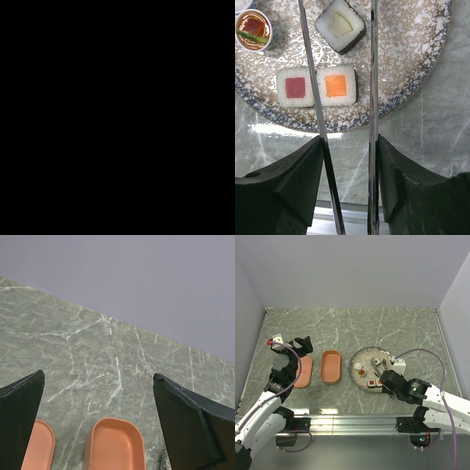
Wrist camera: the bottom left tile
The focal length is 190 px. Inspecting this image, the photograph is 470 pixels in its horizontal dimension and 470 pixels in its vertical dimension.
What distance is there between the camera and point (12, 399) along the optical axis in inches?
3.80

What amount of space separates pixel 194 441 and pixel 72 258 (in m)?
0.529

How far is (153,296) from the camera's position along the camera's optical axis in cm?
59.1

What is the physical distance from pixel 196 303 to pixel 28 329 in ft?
1.651

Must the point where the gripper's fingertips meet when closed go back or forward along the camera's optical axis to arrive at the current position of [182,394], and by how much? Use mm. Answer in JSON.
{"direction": "back", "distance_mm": 48}

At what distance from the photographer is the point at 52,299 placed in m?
0.555

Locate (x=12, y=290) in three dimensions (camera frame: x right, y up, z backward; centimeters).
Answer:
(-28.5, 16.9, -50.3)

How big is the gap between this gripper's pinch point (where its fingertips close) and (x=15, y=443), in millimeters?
70

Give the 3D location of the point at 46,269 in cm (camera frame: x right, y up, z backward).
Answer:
(-19.5, 22.9, -51.7)

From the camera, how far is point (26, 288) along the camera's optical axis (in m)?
0.532

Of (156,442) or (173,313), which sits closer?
(156,442)

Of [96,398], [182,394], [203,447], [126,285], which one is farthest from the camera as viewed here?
[126,285]

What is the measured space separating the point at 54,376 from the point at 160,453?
278 mm

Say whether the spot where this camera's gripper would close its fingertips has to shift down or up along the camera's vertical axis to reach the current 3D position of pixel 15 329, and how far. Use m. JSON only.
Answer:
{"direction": "up", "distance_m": 0.073}

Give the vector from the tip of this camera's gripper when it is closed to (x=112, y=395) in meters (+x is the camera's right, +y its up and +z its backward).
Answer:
(0.004, -0.081, -0.292)

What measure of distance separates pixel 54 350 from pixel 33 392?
33.5 centimetres

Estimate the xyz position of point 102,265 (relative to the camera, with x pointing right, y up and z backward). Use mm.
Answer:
(-42, 236, -518)

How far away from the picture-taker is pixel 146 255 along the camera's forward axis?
1.652ft

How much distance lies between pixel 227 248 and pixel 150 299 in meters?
0.226

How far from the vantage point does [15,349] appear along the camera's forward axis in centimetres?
39.8

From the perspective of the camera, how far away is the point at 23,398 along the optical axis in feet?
0.358

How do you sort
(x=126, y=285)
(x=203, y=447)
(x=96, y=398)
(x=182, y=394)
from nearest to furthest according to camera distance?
1. (x=203, y=447)
2. (x=182, y=394)
3. (x=96, y=398)
4. (x=126, y=285)

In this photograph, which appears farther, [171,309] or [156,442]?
[171,309]

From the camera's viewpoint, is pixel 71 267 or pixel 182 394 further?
pixel 71 267

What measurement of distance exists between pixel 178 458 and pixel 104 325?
1.682 feet

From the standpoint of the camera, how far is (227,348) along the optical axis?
76.7 centimetres

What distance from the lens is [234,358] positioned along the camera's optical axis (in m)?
0.809
